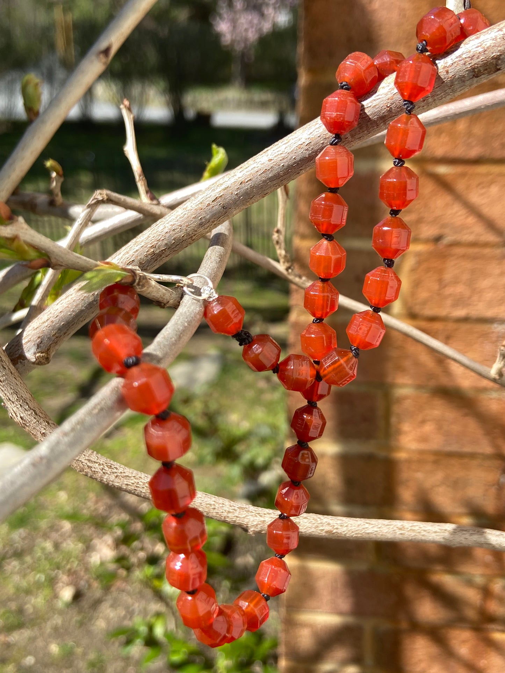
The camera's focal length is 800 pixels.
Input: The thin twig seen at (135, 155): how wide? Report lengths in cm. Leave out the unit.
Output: 0.3
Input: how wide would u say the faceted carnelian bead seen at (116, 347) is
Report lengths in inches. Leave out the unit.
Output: 0.4
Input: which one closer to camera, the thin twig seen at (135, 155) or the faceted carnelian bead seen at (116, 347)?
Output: faceted carnelian bead
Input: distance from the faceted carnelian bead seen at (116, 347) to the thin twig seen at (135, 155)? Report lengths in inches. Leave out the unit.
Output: 3.9
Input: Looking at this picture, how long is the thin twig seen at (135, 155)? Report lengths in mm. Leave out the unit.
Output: 33
